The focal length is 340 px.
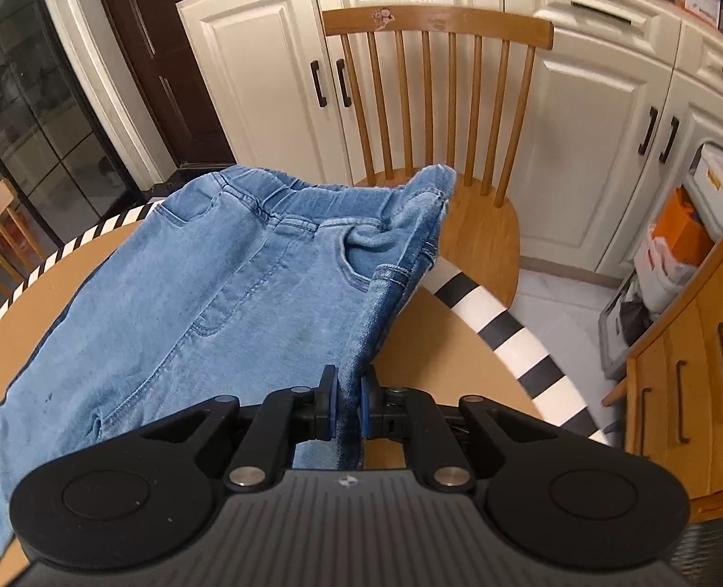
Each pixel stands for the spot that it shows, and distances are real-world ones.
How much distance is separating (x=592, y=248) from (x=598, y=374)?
40.1 centimetres

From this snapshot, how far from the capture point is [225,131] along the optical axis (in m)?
1.022

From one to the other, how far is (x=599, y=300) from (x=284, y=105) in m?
1.218

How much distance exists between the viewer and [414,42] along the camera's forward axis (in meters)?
0.593

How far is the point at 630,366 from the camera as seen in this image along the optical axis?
0.676m

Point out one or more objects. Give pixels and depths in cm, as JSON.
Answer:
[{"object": "wooden chair", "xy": [455, 144], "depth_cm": 77.5}, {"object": "table", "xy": [446, 344], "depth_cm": 23.5}, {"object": "jeans", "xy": [200, 307], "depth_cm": 25.5}]

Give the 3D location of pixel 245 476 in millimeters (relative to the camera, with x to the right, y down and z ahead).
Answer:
(-21, 34, 55)

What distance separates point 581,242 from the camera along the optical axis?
0.933 meters

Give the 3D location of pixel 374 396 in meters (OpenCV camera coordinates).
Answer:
(0.004, 0.032, 0.104)

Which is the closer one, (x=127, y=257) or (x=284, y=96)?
(x=127, y=257)

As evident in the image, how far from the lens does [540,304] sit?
3.473 ft

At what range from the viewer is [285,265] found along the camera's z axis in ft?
0.877

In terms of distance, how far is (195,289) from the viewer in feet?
0.865

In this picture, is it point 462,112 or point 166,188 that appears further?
point 166,188

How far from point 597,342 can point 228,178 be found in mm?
1137

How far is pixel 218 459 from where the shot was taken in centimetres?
6.8

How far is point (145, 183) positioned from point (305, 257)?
2232 millimetres

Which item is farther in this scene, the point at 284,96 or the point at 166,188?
the point at 166,188
